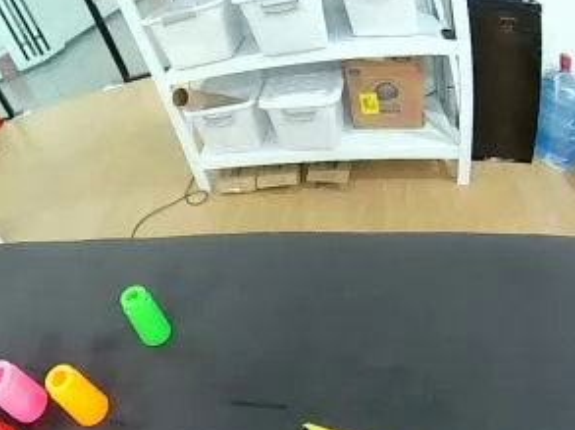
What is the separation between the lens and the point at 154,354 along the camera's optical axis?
1.067ft

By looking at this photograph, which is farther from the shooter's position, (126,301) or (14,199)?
(14,199)

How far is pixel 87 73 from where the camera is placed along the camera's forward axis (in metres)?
3.205

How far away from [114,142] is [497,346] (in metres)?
2.486

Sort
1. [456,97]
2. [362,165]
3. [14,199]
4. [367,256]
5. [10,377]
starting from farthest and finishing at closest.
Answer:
[14,199], [362,165], [456,97], [367,256], [10,377]

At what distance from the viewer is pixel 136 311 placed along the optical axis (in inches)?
12.12

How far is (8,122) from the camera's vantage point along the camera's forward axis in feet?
11.423

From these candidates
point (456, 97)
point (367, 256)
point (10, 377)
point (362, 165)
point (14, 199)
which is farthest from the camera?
point (14, 199)

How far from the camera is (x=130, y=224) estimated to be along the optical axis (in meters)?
1.713

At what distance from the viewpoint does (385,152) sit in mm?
1533

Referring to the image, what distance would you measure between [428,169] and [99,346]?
61.14 inches

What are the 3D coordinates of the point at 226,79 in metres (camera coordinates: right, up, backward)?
(-0.217, 0.553, -1.620)

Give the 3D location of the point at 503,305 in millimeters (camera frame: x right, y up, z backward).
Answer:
(187, -63, -311)

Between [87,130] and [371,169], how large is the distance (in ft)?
6.601

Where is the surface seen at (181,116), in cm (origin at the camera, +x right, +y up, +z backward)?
(-38.9, 38.7, -154.4)

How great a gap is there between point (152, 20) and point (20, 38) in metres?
2.655

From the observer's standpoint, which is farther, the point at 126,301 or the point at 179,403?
the point at 126,301

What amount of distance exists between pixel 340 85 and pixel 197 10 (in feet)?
1.828

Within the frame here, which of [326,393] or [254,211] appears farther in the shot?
[254,211]

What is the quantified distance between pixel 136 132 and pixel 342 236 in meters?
2.291

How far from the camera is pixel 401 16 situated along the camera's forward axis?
1221mm

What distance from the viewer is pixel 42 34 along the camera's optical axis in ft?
9.646

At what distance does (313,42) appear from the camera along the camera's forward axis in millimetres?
1269
